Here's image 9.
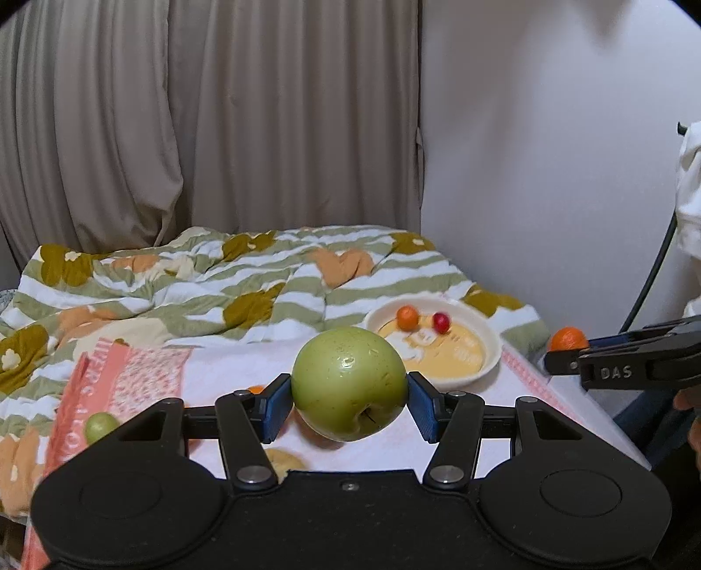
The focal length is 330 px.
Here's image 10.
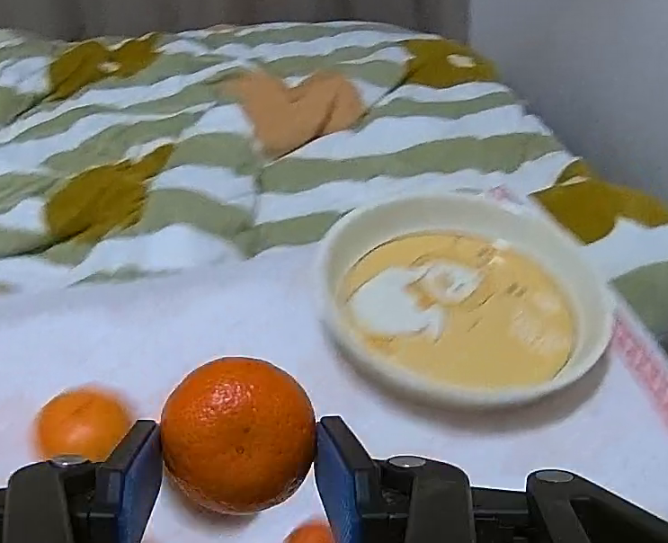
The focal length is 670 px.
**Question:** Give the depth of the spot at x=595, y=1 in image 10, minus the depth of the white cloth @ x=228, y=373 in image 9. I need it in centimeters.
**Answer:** 63.0 centimeters

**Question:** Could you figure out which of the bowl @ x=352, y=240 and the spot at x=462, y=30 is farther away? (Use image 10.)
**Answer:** The spot at x=462, y=30

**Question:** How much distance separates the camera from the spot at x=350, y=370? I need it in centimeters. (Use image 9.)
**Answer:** Around 12.7 centimeters

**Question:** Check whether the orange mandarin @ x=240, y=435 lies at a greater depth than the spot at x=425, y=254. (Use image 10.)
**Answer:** Nope

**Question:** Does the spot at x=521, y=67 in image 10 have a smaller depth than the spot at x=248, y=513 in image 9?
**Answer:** Nope

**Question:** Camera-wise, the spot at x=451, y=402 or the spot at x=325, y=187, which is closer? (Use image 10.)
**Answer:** The spot at x=451, y=402

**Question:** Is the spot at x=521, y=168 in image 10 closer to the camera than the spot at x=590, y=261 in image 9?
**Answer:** Nope

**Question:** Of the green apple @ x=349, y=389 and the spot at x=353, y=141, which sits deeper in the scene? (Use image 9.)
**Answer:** The spot at x=353, y=141

